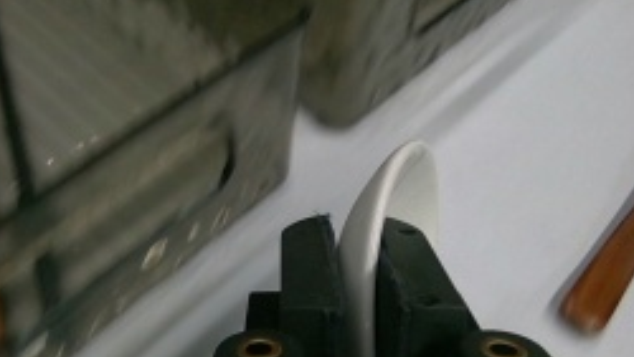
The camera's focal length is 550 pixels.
What depth would a depth sensor at the camera report for pixel (429, 74)? (in cm) Round it.
26
how far away is pixel (429, 74) from pixel (607, 297)
(in cm) Round it.
12
Which is farther away in this picture, pixel (533, 107) or pixel (630, 300)?
pixel (533, 107)
whether pixel (150, 82) is farther from the viewer than pixel (607, 297)
Answer yes or no.
yes
